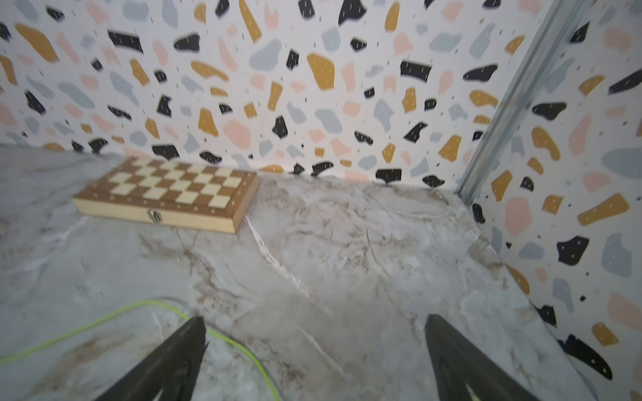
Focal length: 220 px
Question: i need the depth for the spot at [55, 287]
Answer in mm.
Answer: 259 millimeters or so.

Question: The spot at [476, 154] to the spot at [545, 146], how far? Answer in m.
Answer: It comes to 0.111 meters.

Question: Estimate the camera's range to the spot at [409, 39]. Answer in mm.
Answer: About 363 millimeters from the camera.

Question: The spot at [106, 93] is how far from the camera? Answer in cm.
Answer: The camera is 43.8 centimeters from the spot at [106, 93].

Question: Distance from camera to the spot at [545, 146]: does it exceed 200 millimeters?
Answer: Yep

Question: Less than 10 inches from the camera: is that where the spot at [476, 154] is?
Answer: Nope

